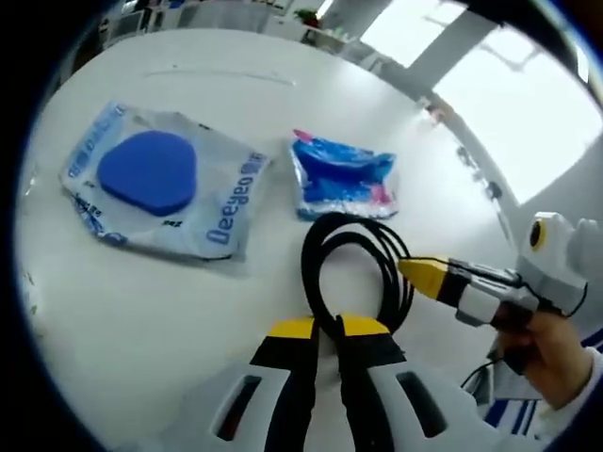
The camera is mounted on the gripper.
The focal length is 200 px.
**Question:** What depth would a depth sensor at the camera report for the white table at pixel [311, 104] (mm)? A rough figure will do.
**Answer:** 277

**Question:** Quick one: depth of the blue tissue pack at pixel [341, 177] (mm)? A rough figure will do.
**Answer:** 198

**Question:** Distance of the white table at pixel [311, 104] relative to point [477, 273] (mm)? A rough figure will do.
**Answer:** 321

